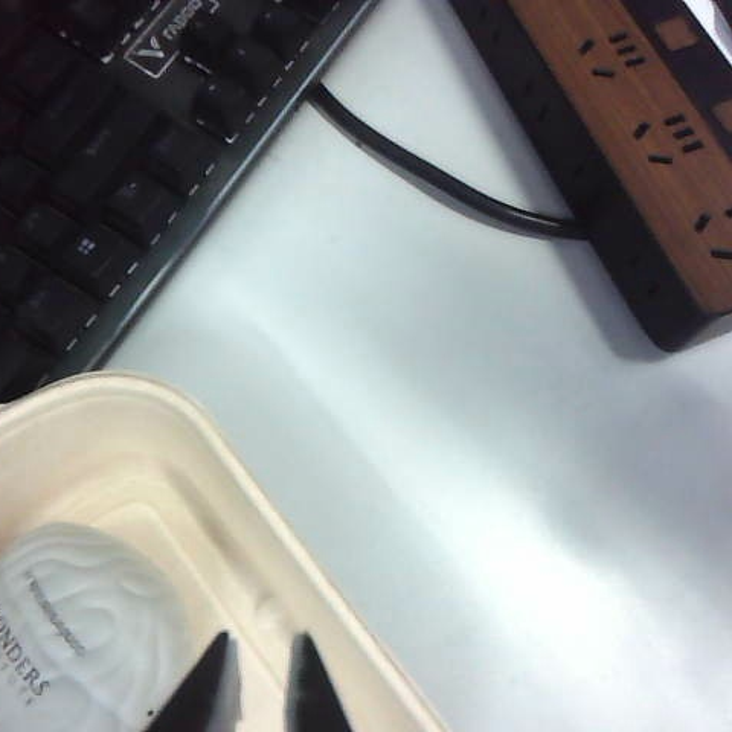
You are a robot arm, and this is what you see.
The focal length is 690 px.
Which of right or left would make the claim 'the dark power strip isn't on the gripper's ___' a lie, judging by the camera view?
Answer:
right
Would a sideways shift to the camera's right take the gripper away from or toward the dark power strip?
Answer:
toward
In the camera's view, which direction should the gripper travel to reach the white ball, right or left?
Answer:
left
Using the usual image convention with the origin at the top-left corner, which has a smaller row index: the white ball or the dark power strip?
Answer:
the dark power strip
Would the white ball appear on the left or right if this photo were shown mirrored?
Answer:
right
